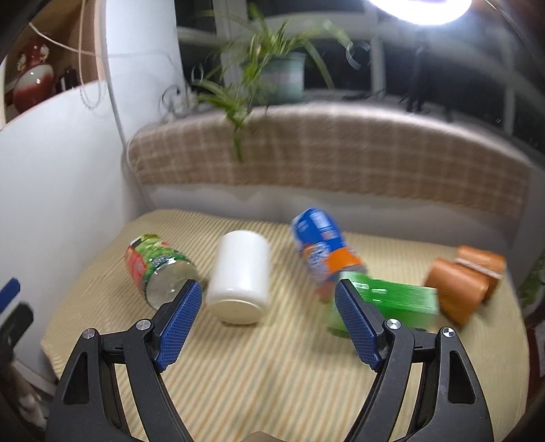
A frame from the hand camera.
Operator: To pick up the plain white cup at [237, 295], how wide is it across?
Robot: I'd put it at 6.3 cm.
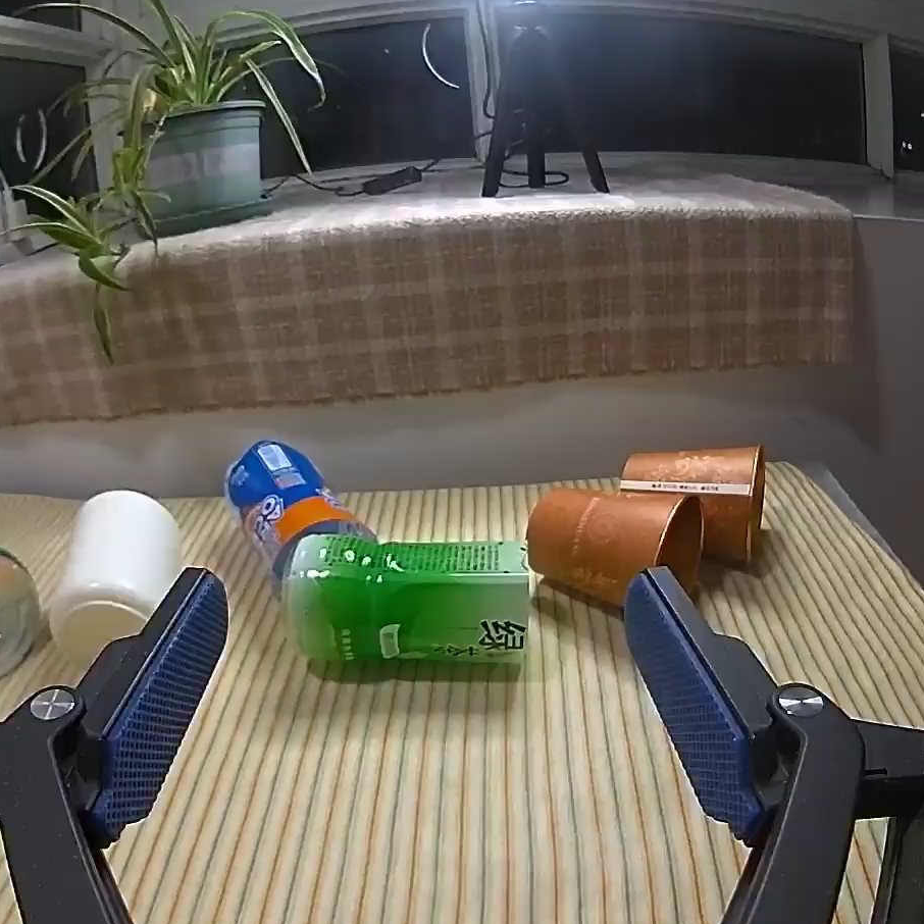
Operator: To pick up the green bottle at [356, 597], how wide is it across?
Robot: I'd put it at 5.7 cm.
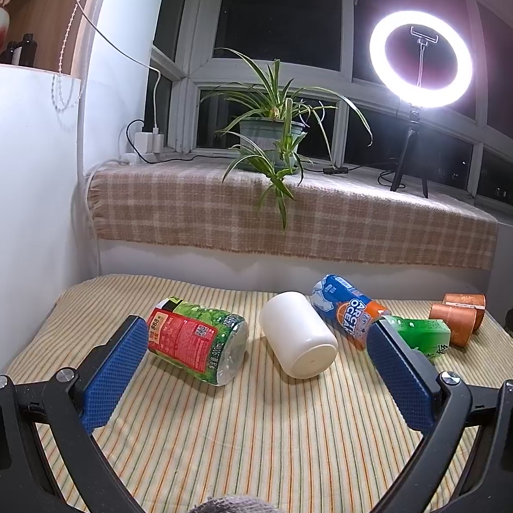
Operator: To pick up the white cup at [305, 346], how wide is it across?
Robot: I'd put it at 6.8 cm.
